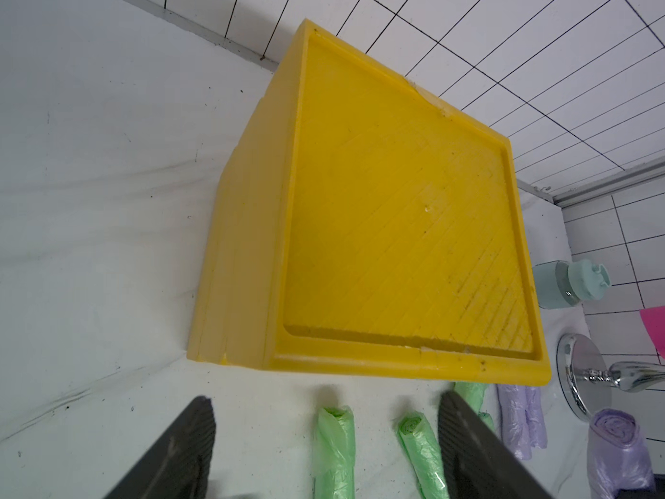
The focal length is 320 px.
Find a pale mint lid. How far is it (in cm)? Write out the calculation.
Location: (588, 276)
Endpoints: (571, 284), (608, 274)
Size in the image = √((608 − 571)² + (284 − 274)²) = 38 px
Physical size ≈ 7.1 cm
Distance = focal length × physical size ÷ size in the image = 320 × 7.1 ÷ 38 = 59.8 cm
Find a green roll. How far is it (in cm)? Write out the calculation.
Location: (333, 460)
Endpoints: (313, 457), (354, 458)
Size in the image = √((354 − 313)² + (458 − 457)²) = 41 px
Physical size ≈ 4.1 cm
Distance = focal length × physical size ÷ size in the image = 320 × 4.1 ÷ 41 = 32.0 cm
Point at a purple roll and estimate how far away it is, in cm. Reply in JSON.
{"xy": [617, 448], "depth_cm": 24.5}
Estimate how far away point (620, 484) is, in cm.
24.7
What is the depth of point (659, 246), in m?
0.664
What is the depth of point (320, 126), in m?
0.182
